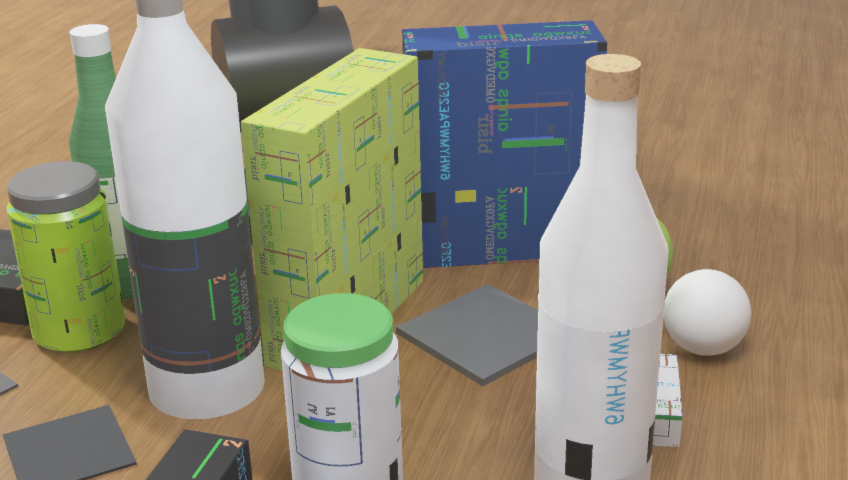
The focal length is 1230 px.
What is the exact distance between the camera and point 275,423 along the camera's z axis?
2.949ft

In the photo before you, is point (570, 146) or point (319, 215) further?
point (570, 146)

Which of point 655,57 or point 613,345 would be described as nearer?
point 613,345

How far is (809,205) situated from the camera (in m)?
1.195

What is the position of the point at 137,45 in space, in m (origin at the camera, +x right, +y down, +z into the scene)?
(-0.187, -0.127, 0.803)

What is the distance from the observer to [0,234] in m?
1.099

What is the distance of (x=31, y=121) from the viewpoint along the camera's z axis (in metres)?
1.431

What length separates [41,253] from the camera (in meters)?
0.940

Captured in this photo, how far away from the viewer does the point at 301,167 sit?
86.1cm

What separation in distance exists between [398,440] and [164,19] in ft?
1.016

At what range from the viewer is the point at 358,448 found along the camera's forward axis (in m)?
0.760

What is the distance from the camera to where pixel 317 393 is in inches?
29.19

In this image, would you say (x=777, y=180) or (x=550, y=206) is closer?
(x=550, y=206)

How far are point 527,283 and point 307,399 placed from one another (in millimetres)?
367

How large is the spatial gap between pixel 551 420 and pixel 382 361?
4.46 inches

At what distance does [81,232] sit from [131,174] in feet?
0.467

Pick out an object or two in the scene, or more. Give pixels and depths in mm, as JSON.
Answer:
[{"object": "ball", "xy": [707, 312], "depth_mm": 926}, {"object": "box", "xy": [336, 189], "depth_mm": 903}]

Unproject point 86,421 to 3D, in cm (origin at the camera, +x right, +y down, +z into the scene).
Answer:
(-24.7, 13.3, 90.2)
